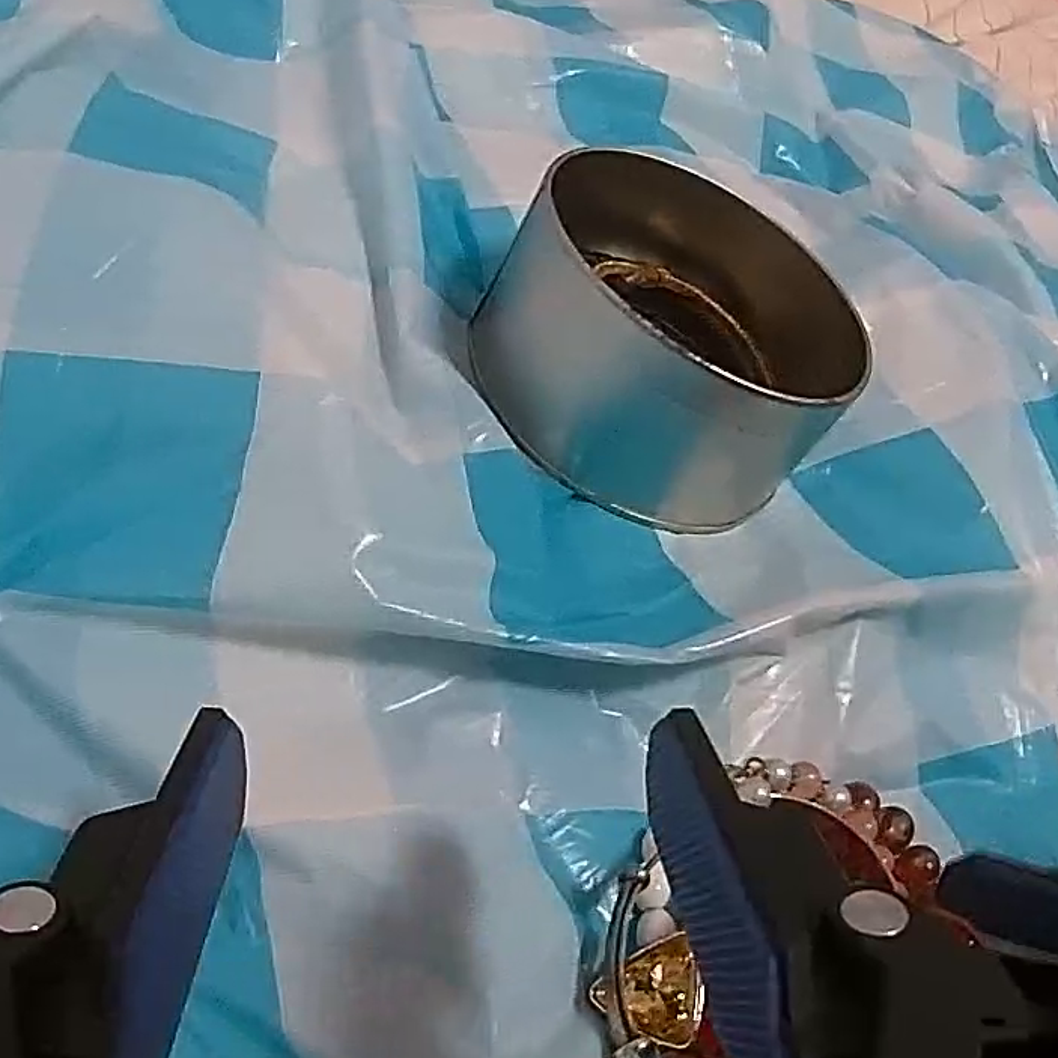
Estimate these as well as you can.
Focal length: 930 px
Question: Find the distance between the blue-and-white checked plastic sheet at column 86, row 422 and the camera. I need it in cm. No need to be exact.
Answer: 18 centimetres

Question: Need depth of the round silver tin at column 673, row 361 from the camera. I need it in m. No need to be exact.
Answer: 0.19 metres

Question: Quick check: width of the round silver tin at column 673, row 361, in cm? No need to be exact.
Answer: 9 centimetres

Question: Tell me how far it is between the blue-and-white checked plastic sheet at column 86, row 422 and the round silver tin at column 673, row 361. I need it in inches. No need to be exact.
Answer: 5 inches

